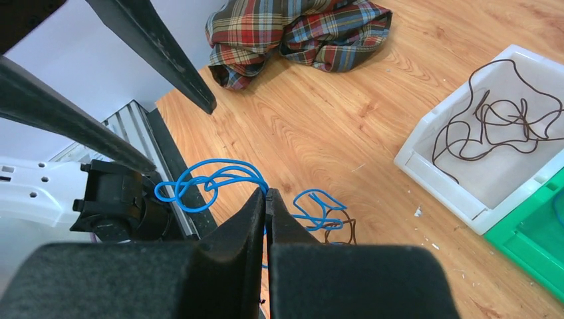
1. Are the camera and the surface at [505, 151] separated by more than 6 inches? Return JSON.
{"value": true}
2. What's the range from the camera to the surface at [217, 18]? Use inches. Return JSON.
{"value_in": 18.8}
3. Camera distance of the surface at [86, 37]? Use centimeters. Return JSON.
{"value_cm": 49.8}
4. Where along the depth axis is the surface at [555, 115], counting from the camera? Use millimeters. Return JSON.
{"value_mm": 317}
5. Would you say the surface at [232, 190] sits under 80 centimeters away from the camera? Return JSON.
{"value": true}
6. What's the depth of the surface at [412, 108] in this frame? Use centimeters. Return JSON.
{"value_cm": 41.2}
